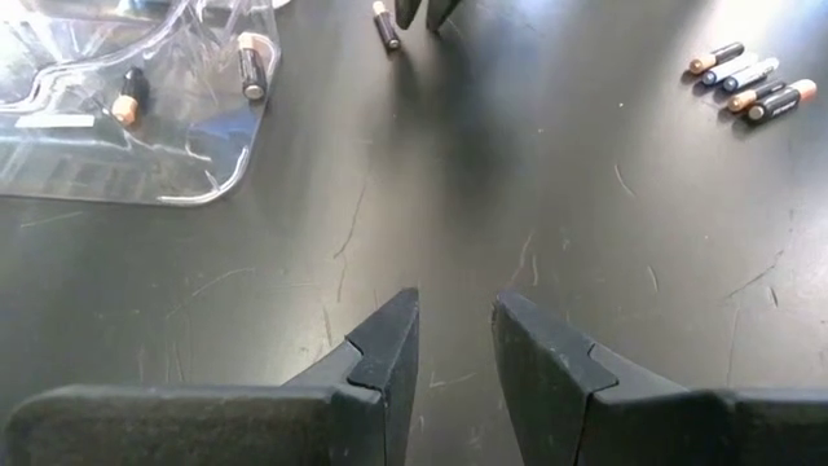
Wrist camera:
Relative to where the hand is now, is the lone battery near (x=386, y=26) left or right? left
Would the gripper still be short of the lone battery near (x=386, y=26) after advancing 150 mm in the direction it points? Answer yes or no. yes
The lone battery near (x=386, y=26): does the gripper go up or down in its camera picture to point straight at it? up
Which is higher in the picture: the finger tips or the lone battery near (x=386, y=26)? the lone battery near (x=386, y=26)
